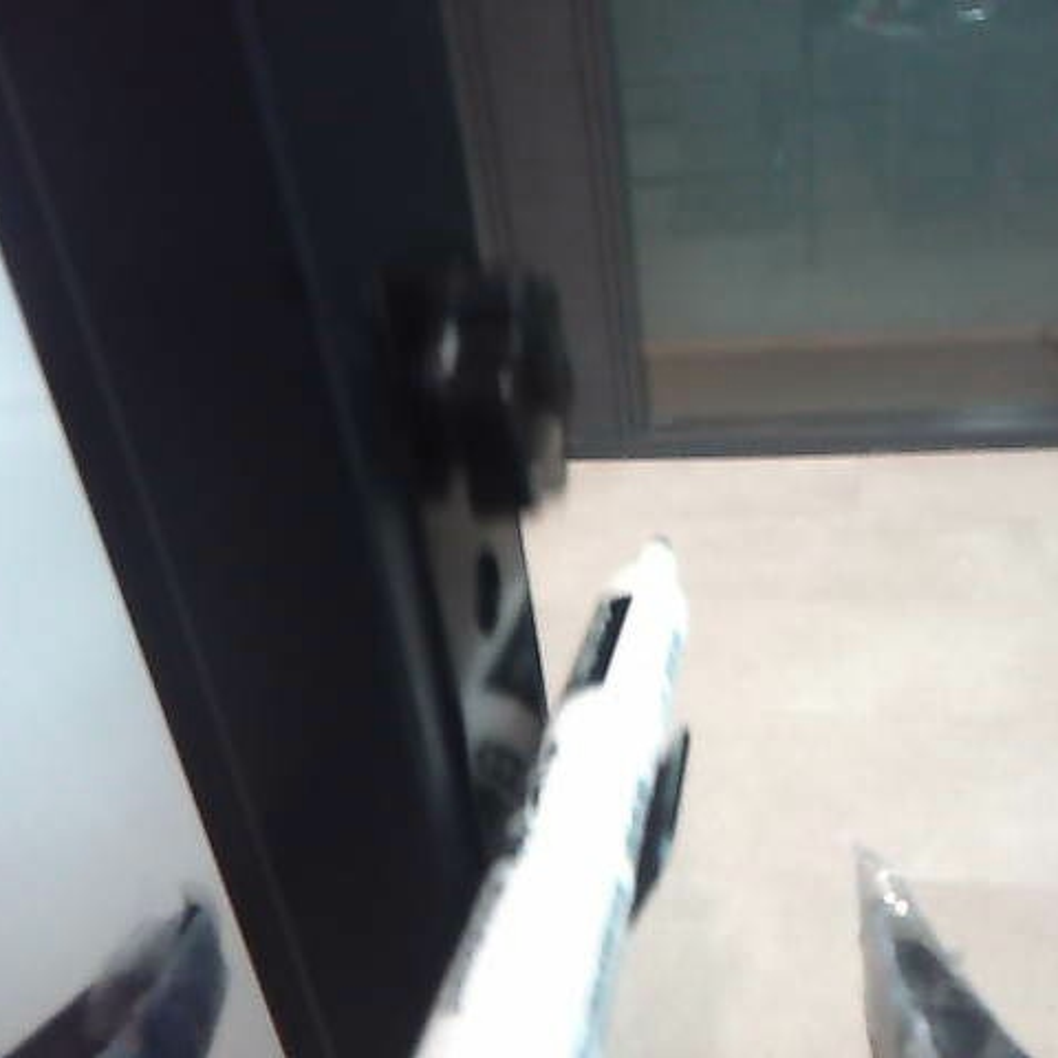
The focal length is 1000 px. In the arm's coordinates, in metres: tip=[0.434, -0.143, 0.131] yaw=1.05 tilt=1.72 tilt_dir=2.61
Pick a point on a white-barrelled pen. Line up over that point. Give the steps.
White-barrelled pen: at (589, 814)
Going straight down, the gripper lands at: (538, 915)
Error right in the image ≈ 0.004 m
Error up in the image ≈ 0.011 m
Image right, in the arm's axes = (cos(yaw), sin(yaw)) = (cos(1.05), sin(1.05)) = (0.498, 0.867)
Image up, in the arm's axes = (-sin(yaw), cos(yaw)) = (-0.867, 0.498)
Move = error right × image right + error up × image up = 0.004 × (0.498, 0.867) + 0.011 × (-0.867, 0.498) = (-0.008, 0.009) m
New position = tip + move = (0.434, -0.143) + (-0.008, 0.009) = (0.426, -0.134) m
Distance to move = √((-0.008)² + 0.009²) = 0.012 m
Lined up before moving (within 0.02 m)? 0.012 < 0.02, so yes
